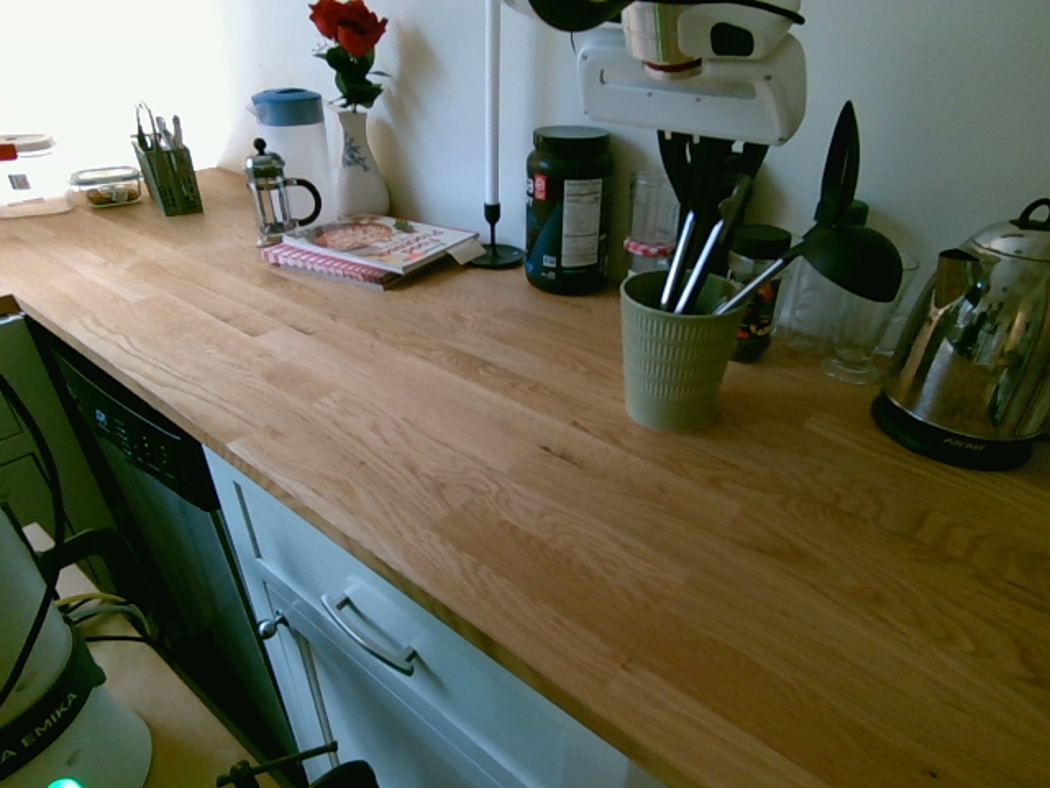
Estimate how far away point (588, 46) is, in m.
0.554
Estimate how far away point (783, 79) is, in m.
0.471
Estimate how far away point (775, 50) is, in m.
0.461
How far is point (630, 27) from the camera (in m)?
0.491
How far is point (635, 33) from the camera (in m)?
0.490
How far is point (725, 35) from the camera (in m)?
0.459
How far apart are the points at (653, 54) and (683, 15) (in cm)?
3.6
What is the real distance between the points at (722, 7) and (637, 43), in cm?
6.6
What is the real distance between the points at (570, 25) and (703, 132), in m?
0.173
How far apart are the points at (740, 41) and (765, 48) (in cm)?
1.8
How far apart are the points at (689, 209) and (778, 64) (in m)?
0.174
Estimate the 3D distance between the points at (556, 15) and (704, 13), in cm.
11.7
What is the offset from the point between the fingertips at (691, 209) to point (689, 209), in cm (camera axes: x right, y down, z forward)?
-0.5, 0.4, -1.4
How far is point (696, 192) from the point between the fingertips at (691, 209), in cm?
3.4
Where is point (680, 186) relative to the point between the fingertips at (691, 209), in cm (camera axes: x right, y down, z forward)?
-1.8, -1.4, -2.8
